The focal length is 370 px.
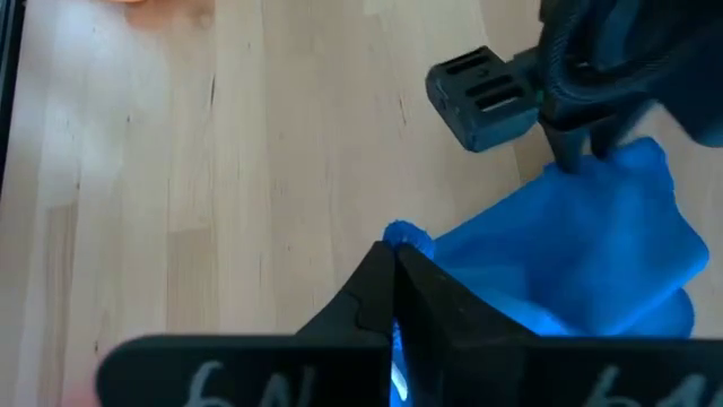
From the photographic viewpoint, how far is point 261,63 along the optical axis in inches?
12.71

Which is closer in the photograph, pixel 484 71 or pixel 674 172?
pixel 484 71

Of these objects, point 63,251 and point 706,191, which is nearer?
point 706,191

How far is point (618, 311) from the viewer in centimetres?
20.8

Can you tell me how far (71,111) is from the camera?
360 millimetres

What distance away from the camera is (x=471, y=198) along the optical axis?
0.846ft

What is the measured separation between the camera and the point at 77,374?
0.972 feet

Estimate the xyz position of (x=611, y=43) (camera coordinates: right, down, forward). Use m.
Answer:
(0.102, -0.066, 0.149)

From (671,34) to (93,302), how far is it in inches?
16.18

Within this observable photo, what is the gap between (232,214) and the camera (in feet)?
0.974

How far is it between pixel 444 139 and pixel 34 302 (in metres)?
0.378

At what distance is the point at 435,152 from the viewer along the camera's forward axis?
0.889ft

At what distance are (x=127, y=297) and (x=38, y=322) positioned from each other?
90 millimetres

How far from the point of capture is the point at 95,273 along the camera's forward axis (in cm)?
31.3

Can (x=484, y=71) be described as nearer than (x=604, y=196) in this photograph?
Yes

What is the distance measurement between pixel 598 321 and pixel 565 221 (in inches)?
2.40

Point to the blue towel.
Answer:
(408, 239)

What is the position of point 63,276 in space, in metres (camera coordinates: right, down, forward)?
(-0.262, 0.063, 0.320)
